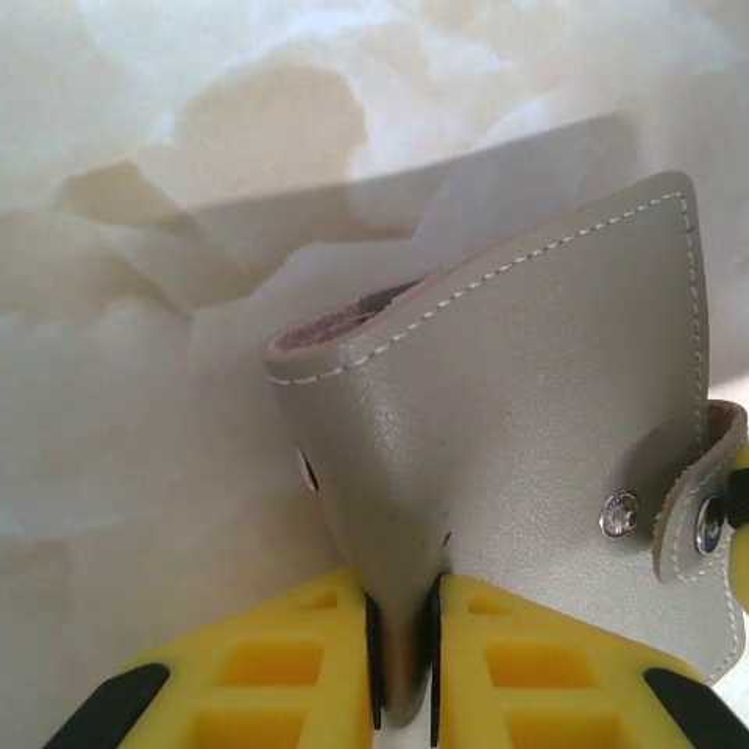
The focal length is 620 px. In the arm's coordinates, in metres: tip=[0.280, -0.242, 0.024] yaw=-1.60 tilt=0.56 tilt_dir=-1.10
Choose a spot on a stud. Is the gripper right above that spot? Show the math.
Stud: at (618, 512)
Spot straight below the gripper: (406, 603)
Error right in the image ~ 0.035 m
Error up in the image ~ 0.011 m
Image right, in the arm's axes = (cos(yaw), sin(yaw)) = (cos(-1.60), sin(-1.60)) = (-0.029, -1.000)
Image up, in the arm's axes = (-sin(yaw), cos(yaw)) = (1.000, -0.029)
Move = error right * image right + error up * image up = 0.035 * (-0.029, -1.000) + 0.011 * (1.000, -0.029) = (0.010, -0.035) m
Goal = tip + move = (0.280, -0.242) + (0.010, -0.035) = (0.290, -0.277) m
Distance to move = sqrt(0.010**2 + (-0.035)**2) = 0.036 m
Lined up (within 0.02 m)? 0.036 >= 0.02, so no
